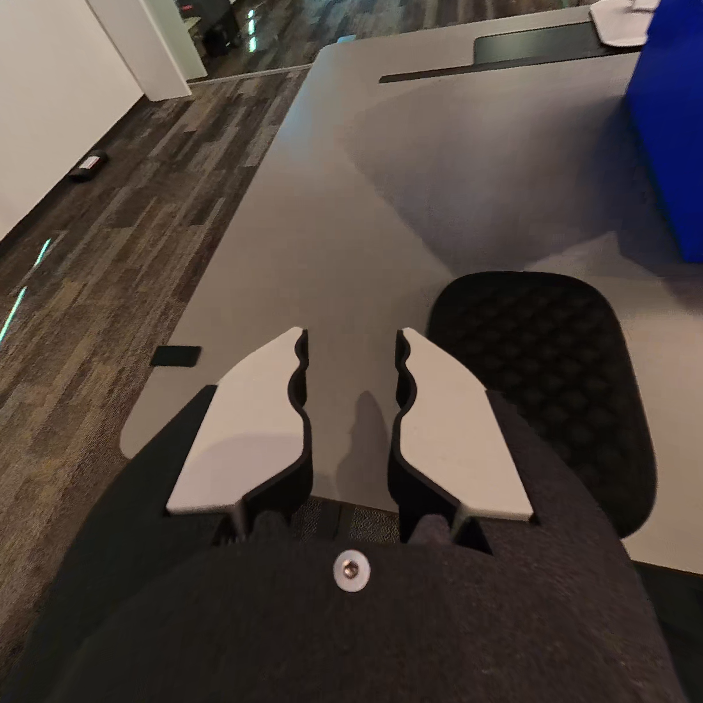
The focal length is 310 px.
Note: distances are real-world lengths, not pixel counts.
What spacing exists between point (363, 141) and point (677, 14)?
0.298 meters

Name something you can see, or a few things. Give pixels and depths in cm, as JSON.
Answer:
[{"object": "grey table", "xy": [345, 219], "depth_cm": 33.9}, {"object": "blue bin", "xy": [685, 138], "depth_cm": 24.3}]

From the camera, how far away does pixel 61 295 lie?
5.149 ft

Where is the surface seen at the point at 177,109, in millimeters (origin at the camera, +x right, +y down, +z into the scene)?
(-1374, -1922, 2497)

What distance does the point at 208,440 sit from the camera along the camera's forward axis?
7.6cm

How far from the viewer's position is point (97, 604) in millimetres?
49

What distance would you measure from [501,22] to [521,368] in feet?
2.108

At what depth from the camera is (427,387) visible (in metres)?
0.094

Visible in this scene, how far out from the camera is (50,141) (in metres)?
2.029

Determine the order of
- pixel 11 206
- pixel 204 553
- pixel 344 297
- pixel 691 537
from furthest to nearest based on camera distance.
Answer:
pixel 11 206, pixel 344 297, pixel 691 537, pixel 204 553

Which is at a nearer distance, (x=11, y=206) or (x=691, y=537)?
(x=691, y=537)

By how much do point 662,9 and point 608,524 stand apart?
0.485 m

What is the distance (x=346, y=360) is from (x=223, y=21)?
13.542 ft

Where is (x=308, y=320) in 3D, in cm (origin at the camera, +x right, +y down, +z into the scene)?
(-3.8, -2.8, 28.1)

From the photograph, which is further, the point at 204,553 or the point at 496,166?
the point at 496,166

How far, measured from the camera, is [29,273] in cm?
171.9

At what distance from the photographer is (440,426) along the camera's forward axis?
0.264 feet

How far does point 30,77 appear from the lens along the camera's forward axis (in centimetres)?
191.5
